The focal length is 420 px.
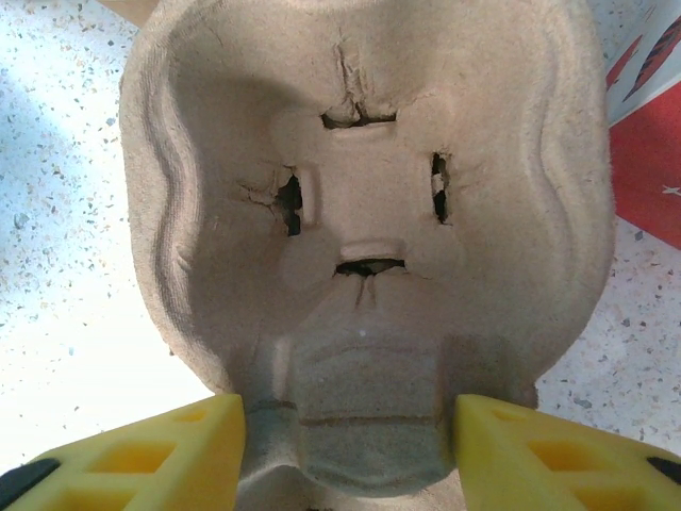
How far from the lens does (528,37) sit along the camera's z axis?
0.298 ft

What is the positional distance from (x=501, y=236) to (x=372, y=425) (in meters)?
0.05

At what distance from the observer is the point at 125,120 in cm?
9.3

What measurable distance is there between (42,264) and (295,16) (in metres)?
0.19

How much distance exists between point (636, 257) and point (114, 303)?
0.24 metres

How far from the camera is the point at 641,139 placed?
0.11 meters

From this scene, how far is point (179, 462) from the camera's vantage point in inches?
2.50

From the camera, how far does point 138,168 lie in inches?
3.64

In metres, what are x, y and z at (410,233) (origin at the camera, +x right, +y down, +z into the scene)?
(0.021, -0.008, 0.127)

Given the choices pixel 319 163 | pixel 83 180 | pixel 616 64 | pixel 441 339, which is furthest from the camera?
pixel 83 180

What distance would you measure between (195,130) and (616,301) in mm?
174

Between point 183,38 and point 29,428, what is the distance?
223 millimetres

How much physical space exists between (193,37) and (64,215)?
159 mm

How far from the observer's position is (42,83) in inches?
8.32

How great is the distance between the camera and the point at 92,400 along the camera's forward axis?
21.0cm

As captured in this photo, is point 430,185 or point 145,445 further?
point 430,185

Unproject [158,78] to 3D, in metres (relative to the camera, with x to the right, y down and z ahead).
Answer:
(-0.042, -0.041, 0.094)

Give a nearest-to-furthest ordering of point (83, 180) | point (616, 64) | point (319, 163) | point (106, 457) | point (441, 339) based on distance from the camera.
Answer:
point (106, 457) → point (441, 339) → point (319, 163) → point (616, 64) → point (83, 180)

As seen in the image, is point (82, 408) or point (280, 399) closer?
point (280, 399)

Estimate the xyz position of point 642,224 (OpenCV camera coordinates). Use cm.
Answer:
(12.0, -1.4, 16.5)

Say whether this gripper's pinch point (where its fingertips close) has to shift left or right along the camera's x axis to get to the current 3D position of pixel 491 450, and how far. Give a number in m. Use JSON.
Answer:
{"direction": "right", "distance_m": 0.024}

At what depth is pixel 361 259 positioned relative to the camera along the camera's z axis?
12.6cm

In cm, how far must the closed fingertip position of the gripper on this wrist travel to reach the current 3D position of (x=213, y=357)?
3.3

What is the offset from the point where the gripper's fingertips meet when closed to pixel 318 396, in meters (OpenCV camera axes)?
(-0.006, -0.005, -0.003)

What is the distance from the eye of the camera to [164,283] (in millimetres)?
93

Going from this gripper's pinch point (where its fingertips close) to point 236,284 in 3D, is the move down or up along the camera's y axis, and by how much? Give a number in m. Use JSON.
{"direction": "up", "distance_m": 0.028}

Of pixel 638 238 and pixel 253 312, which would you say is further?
pixel 638 238
